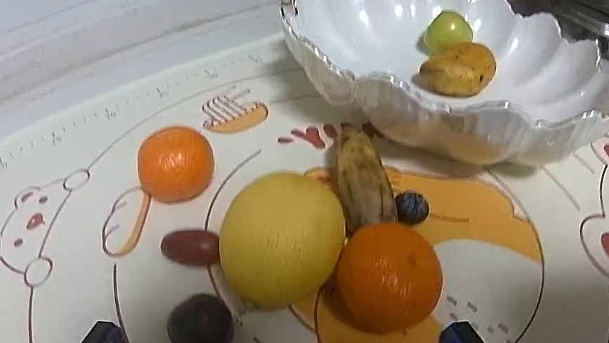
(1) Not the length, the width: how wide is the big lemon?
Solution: 5.0 cm
